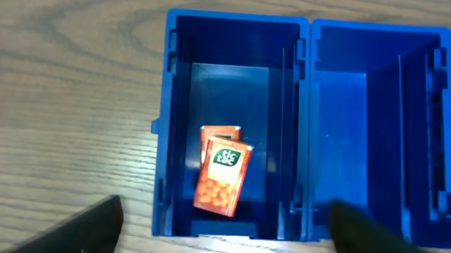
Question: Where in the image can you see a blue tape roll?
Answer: not in view

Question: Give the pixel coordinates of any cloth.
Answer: can't see any cloth

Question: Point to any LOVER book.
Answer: LOVER book not visible

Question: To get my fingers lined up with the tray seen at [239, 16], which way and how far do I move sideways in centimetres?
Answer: right 0.6 centimetres

